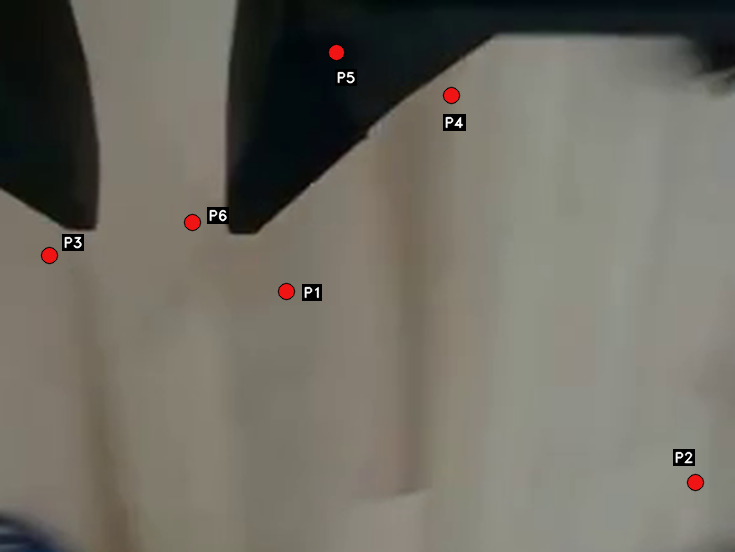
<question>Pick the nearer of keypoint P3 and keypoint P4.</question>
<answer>keypoint P3</answer>
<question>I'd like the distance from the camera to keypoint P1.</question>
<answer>322 mm</answer>
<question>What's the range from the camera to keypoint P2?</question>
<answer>480 mm</answer>
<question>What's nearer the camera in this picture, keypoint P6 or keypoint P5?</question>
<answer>keypoint P5</answer>
